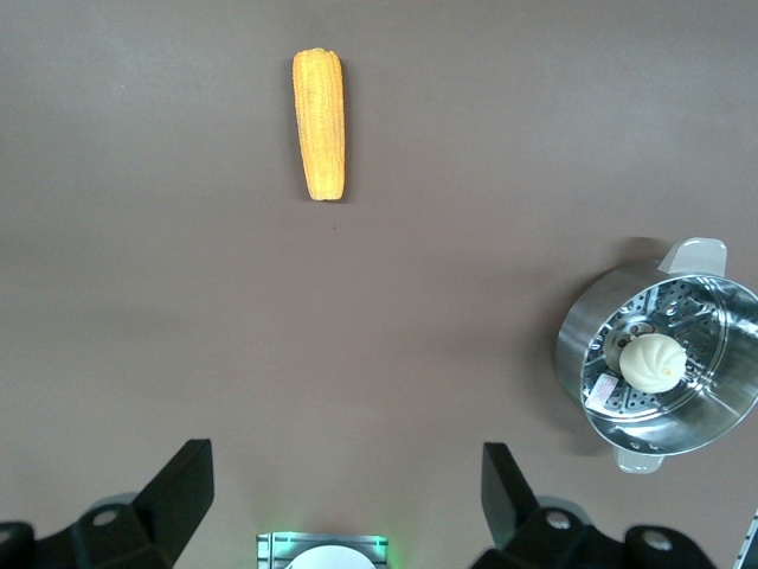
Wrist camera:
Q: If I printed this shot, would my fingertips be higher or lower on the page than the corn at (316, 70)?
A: lower
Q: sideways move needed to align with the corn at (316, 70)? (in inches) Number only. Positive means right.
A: -2.1
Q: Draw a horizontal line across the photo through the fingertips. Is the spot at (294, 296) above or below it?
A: above
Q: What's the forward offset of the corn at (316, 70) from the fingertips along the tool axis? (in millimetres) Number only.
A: 330
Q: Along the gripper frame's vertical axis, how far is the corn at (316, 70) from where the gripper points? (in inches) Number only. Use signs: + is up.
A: 9.5
